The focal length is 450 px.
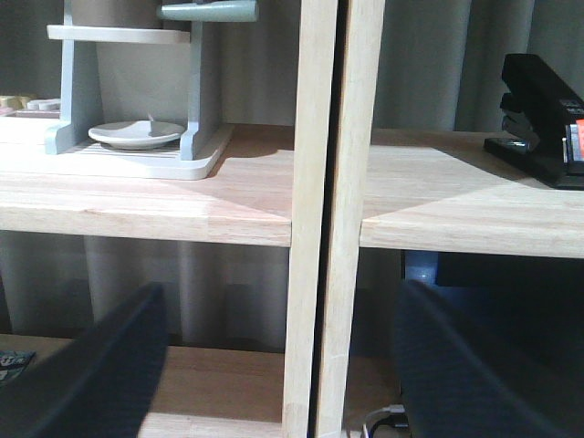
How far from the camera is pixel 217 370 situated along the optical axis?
612mm

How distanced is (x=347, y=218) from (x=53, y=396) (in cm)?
21.3

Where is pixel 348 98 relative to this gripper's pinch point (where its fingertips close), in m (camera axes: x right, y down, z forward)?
(0.036, -0.085, 0.119)

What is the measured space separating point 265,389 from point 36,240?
0.437 metres

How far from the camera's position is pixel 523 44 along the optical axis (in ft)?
1.993

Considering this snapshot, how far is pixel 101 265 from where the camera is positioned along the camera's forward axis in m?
0.739

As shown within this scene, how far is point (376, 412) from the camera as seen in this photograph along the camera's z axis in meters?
0.542

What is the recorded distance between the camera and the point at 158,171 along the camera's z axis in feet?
1.210

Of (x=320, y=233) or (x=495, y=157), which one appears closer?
(x=320, y=233)

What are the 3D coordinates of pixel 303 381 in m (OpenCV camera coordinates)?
(0.016, 0.123, 0.305)

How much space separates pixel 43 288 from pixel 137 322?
30.19 inches

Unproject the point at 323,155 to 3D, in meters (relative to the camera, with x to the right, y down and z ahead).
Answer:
(0.024, -0.025, 0.251)

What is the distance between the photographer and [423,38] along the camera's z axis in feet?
2.021

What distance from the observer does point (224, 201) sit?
12.47 inches

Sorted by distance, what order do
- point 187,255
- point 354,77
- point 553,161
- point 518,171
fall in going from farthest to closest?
point 187,255
point 518,171
point 553,161
point 354,77

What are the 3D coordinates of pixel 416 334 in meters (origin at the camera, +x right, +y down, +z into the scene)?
(0.032, 0.032, 0.107)

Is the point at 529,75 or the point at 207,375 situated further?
the point at 207,375

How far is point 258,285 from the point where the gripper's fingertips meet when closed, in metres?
0.612

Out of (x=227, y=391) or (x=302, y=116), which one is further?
(x=227, y=391)

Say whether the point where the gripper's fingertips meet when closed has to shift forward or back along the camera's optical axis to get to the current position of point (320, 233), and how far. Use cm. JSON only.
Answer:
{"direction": "forward", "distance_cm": 14.7}

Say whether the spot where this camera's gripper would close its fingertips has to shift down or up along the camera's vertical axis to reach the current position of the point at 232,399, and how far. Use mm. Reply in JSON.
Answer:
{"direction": "down", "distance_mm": 218}

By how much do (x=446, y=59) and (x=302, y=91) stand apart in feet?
1.498

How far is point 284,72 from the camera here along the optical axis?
649mm

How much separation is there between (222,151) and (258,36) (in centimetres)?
26.6

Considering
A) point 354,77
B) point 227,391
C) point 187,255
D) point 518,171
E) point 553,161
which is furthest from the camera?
point 187,255

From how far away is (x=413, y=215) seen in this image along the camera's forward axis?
295 mm

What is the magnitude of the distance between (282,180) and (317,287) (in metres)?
0.102
